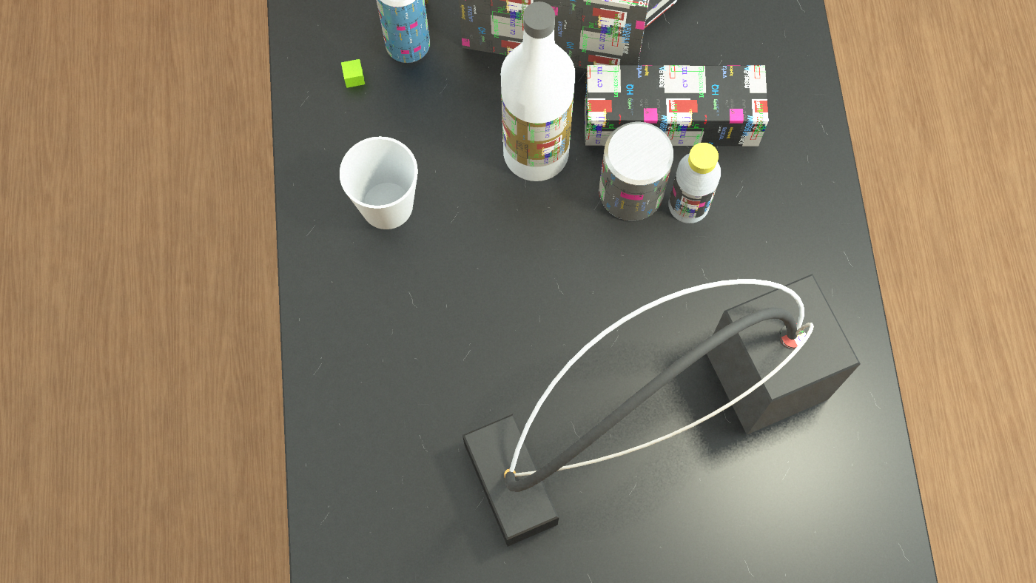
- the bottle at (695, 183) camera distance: 4.6 ft
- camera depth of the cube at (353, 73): 5.0 ft
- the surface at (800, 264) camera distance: 4.8 ft
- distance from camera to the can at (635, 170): 4.6 ft
